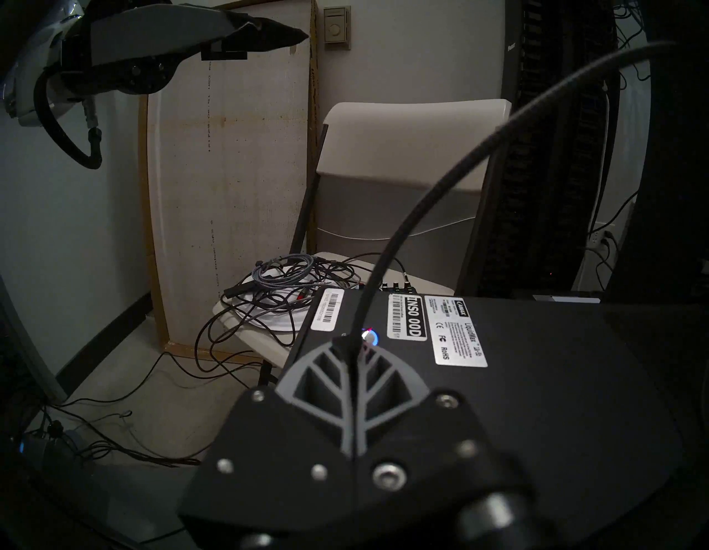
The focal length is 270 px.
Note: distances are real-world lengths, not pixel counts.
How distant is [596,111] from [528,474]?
101.8 cm

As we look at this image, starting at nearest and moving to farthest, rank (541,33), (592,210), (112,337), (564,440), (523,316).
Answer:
(564,440) < (523,316) < (541,33) < (592,210) < (112,337)

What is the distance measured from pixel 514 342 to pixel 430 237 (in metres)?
0.915

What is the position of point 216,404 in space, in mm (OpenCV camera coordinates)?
(-446, 449, 829)

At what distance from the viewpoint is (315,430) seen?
0.212ft

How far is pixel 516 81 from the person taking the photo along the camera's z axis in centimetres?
65.5

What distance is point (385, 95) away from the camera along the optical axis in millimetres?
838

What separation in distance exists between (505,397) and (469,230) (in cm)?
96.6

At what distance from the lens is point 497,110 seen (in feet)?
1.678

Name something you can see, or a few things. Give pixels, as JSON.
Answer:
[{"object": "blue-lit round button", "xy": [370, 337]}]

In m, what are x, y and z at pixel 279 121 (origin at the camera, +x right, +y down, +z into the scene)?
(-0.218, -0.451, 0.790)

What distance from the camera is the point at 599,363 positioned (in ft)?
0.460

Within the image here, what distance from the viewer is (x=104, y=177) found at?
2.908 feet

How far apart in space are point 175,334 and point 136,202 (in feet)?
2.013

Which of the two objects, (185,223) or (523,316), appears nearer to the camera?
(523,316)

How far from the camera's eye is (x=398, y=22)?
73.0 centimetres

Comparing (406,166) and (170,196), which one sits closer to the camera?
(406,166)

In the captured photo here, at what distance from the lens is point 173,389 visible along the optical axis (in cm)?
86.4
